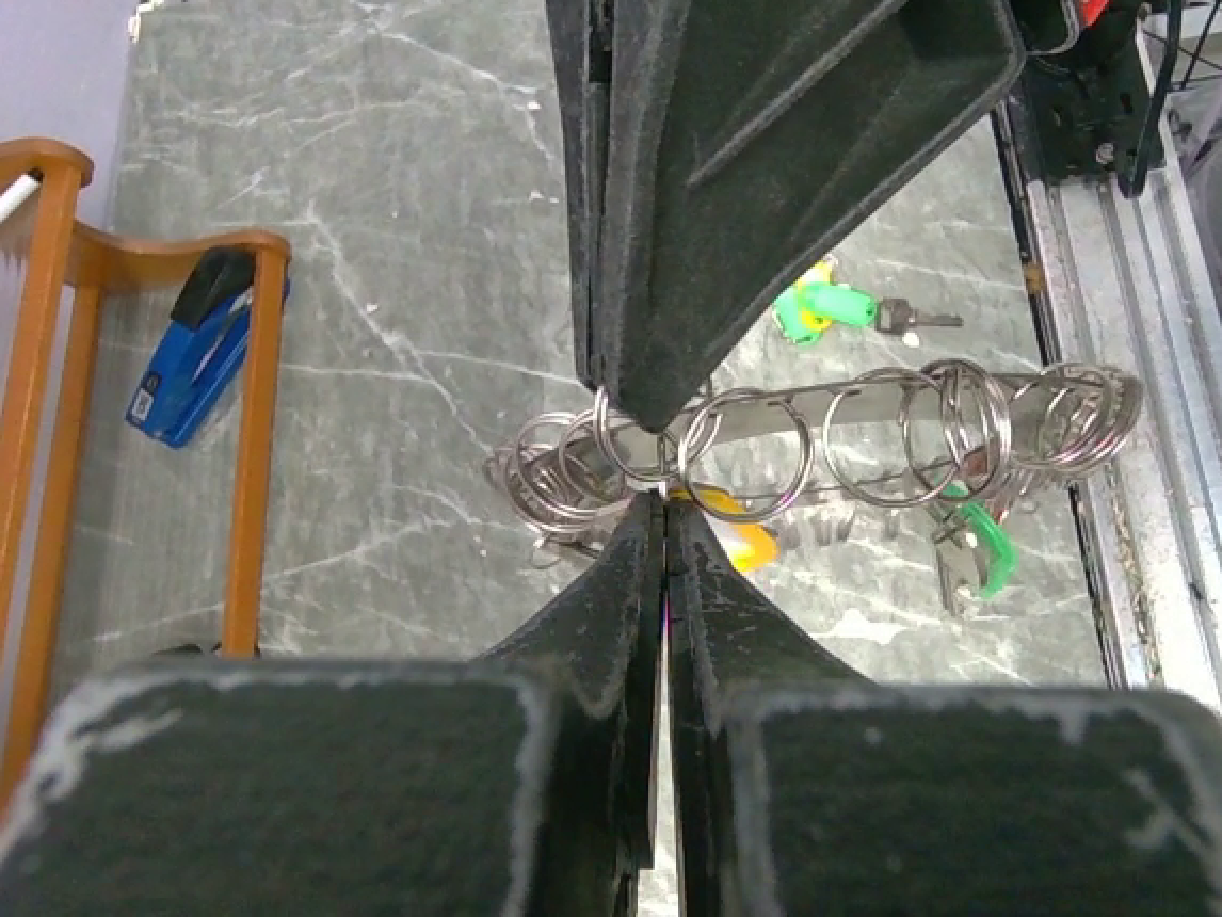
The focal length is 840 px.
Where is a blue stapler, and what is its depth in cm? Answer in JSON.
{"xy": [201, 350], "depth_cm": 60.0}
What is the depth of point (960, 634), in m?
0.469
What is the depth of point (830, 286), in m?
0.532
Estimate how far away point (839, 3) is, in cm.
11.6
